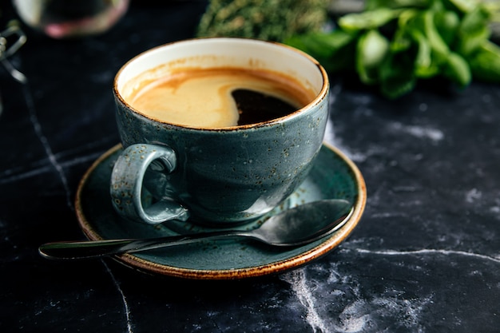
(1) Give me the range from the camera to the saucer seen at <221, 251>.
Solution: Roughly 35.2 centimetres.
(2) Pixel <193, 278> — depth?
Solution: Roughly 32.7 centimetres.
(3) If you measured from the camera, would the cup rim seen at <237, 126> or the white inner rim of cup seen at <221, 58> be closer?
Solution: The cup rim.
(4) What's the distance from my viewpoint to the spoon handle seen at <121, 245>?
Solution: Roughly 34.0 centimetres.
(5) What's the distance from my viewpoint to the teaspoon seen at <268, 233>?
Solution: Roughly 35.9 centimetres.
(6) how far is the white inner rim of cup seen at <221, 58> from the spoon handle seen at <121, 245> in real life
Solution: Roughly 12.6 centimetres.
(7) How much distance separates the camera from pixel <494, 164>?
Solution: Roughly 44.4 centimetres.
(8) Is pixel <486, 208> in excess of 60 centimetres from the lens?
Solution: No.
